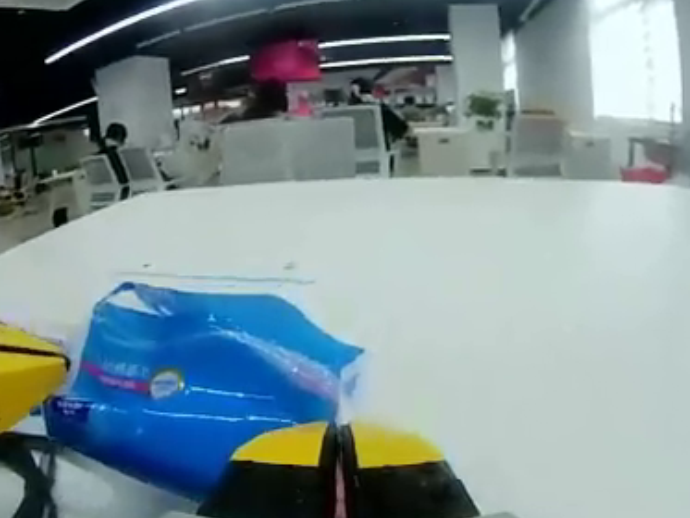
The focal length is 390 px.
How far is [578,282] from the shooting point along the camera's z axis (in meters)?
0.342

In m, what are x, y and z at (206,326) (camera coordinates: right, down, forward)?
(-0.059, 0.029, 0.156)

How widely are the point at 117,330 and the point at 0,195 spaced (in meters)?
5.602

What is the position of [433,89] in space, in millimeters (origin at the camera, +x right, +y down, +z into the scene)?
(1162, -2172, 4603)

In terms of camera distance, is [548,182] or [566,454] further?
[548,182]

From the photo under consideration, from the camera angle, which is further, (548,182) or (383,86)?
(383,86)

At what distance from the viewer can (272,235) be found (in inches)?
22.18

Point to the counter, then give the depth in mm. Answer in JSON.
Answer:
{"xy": [592, 335], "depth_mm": 255}

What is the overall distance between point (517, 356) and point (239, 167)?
4.494ft

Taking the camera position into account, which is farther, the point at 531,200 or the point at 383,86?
the point at 383,86

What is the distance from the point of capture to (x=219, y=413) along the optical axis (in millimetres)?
129

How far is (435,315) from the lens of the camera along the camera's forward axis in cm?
31.3

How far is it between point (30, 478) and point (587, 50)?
4077 mm

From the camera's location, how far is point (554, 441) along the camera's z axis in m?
0.171

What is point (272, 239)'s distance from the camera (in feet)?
1.796

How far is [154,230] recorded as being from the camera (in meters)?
0.662

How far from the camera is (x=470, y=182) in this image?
85.3cm

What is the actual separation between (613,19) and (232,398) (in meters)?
3.644
